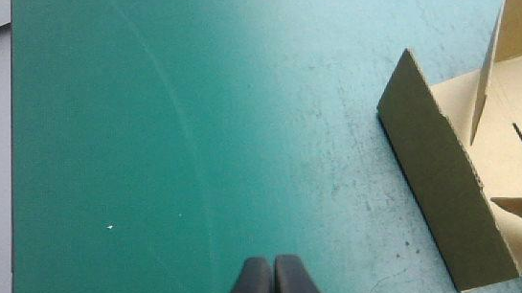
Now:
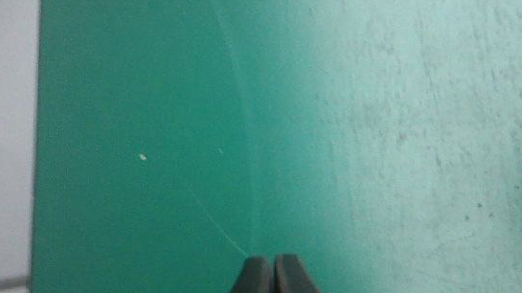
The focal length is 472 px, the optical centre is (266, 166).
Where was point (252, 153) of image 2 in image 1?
[207, 215]
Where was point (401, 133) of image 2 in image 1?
[335, 185]
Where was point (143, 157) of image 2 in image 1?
[110, 228]
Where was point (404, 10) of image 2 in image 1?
[328, 79]
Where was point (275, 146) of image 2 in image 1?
[227, 207]
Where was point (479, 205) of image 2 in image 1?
[407, 243]
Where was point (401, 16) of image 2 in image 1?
[326, 85]
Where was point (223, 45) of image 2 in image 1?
[176, 122]
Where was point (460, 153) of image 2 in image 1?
[386, 198]
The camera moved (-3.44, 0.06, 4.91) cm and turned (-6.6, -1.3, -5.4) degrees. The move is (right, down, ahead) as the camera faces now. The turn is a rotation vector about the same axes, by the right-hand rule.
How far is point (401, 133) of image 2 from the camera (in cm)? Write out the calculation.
In image 1: (335, 185)
Lens distortion: small
Corrected for the turn = (335, 185) rotated by (6.6, 1.3, 5.4) degrees = (347, 138)
Parallax in x = 347 − 401 = -54 px
Pixels from centre = 347 − 266 = 81 px
Depth = (focal length × move right − pixels from centre × move ahead) / parallax = (472 × (-3.44) − 81 × 4.91) / (-54) = (-1623.68 − 397.71) / (-54) = -2021.39 / (-54) = 37.4 cm
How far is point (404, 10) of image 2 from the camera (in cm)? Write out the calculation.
In image 1: (328, 79)
Lens distortion: small
Corrected for the turn = (328, 79) rotated by (6.6, 1.3, 5.4) degrees = (352, 28)
Parallax in x = 352 − 404 = -52 px
Pixels from centre = 352 − 266 = 86 px
Depth = (focal length × move right − pixels from centre × move ahead) / parallax = (472 × (-3.44) − 86 × 4.91) / (-52) = (-1623.68 − 422.26) / (-52) = -2045.94 / (-52) = 39.3 cm
